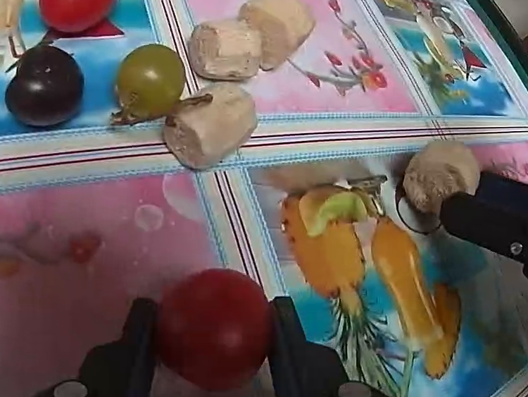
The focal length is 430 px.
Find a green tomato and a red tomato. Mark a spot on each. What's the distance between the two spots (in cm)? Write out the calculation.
Green tomato: at (151, 78), depth: about 14.1 cm
Red tomato: at (214, 326), depth: about 10.1 cm
Gap in the image plane: about 7.4 cm
Depth gap = 14.1 - 10.1 = 4.0 cm
Straight-line distance = sqrt(gap in the image plane^2 + depth gap^2) = sqrt(7.4^2 + 4.0^2) = 8.4 cm
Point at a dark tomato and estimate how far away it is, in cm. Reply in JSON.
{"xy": [44, 84], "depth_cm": 12.7}
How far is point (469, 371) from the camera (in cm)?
15.1
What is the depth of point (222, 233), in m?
0.146
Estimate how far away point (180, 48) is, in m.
0.178
